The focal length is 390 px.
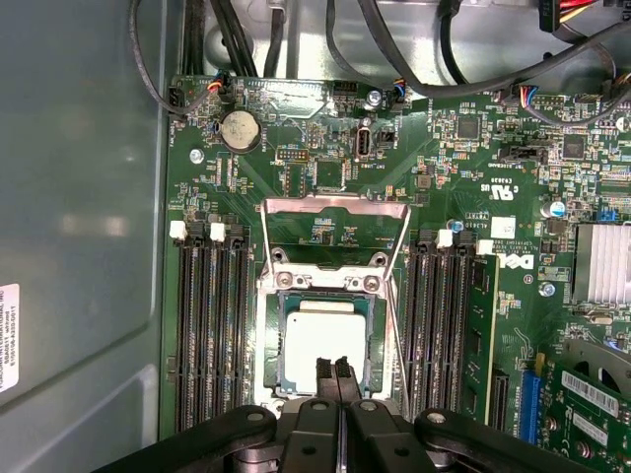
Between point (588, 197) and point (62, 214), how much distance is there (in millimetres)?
252

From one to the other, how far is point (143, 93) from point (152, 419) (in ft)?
0.576

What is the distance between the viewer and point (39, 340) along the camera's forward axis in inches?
4.89

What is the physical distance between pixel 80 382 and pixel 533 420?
0.728 ft

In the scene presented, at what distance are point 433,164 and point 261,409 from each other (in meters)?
0.159

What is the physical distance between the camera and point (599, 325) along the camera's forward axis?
0.711 feet

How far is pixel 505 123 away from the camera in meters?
0.213

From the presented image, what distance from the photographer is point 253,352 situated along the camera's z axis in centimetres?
21.8

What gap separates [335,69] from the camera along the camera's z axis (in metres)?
0.226

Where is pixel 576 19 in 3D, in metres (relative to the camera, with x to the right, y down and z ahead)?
(0.152, -0.130, 0.223)

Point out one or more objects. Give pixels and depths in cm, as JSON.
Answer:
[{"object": "green motherboard", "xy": [473, 218], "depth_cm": 21.5}, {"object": "silver metal load plate", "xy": [335, 204], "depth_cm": 20.6}, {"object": "square black-framed socket", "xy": [326, 335], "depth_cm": 20.9}]

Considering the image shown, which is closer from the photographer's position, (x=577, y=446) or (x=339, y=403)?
(x=339, y=403)

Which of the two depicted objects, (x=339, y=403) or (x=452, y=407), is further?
(x=452, y=407)

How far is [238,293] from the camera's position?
21.5cm

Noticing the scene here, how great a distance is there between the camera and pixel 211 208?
0.707 ft

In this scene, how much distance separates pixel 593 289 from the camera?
0.205m

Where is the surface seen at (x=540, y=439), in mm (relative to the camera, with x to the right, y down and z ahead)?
(121, 104, 206)

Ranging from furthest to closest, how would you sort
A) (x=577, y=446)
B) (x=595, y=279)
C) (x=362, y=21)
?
(x=362, y=21) > (x=595, y=279) > (x=577, y=446)
